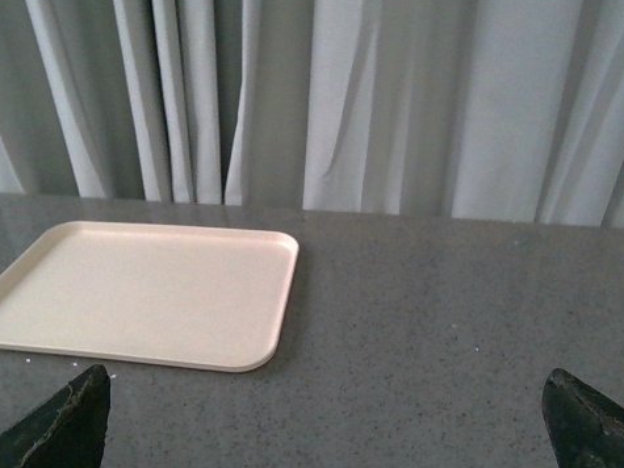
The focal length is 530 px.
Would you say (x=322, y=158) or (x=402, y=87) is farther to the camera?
(x=322, y=158)

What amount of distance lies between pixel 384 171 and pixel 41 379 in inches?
17.29

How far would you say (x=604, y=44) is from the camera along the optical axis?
535 mm

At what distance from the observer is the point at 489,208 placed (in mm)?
657

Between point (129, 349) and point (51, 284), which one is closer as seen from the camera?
point (129, 349)

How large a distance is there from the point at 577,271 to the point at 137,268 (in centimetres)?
47.5

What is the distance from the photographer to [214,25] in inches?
23.28

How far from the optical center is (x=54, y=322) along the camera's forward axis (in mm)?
478

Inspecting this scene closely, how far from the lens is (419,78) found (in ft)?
1.939

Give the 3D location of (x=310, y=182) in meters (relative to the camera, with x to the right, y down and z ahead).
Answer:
(-0.002, -0.065, 0.668)

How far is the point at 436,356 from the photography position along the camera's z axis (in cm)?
45.1

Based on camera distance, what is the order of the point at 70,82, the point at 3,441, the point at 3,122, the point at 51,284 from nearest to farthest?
the point at 3,441, the point at 51,284, the point at 70,82, the point at 3,122

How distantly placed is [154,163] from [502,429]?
0.513m

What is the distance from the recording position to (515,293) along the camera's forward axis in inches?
21.09

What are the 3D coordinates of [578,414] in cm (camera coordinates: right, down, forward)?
(4.5, 3.1, 8.9)

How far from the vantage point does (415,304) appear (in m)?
0.516

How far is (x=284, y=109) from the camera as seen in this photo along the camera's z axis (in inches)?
25.20

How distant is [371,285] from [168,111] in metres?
0.327

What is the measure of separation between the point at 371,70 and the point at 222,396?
1.196 feet

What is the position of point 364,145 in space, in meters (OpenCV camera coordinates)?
(0.060, -0.102, 0.617)

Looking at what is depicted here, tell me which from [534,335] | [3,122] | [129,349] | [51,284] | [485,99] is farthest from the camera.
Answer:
[3,122]

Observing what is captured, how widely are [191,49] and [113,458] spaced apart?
1.454ft

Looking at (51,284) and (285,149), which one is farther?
(285,149)
